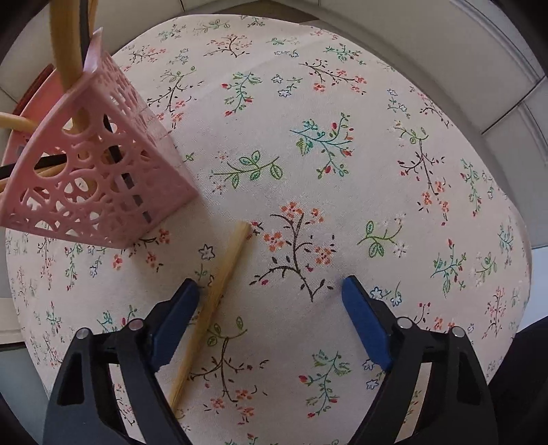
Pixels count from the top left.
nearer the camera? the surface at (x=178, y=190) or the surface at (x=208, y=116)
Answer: The surface at (x=178, y=190) sits closer.
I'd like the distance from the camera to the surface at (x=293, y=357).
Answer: Looks like 4 in.
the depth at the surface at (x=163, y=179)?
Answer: It's 4 in away.
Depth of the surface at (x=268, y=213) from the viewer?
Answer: I'd estimate 5 in.
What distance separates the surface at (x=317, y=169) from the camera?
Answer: Its depth is about 5 in.
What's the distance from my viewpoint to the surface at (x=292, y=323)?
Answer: About 4 in from the camera.
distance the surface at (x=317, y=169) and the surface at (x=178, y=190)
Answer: It comes to 3 in.
